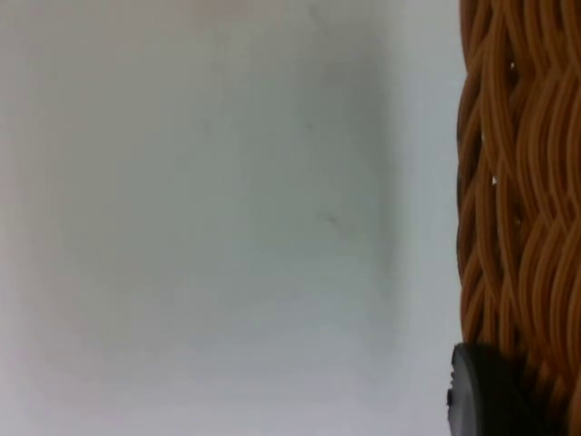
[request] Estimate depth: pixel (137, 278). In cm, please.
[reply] 29.5 cm
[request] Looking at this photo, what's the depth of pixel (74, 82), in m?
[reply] 0.287 m
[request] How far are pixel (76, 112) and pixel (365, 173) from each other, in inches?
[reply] 6.9 in
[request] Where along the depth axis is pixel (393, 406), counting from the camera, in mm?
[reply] 362 mm
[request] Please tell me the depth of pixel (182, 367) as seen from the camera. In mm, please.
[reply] 302 mm
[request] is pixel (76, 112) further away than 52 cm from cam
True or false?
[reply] false
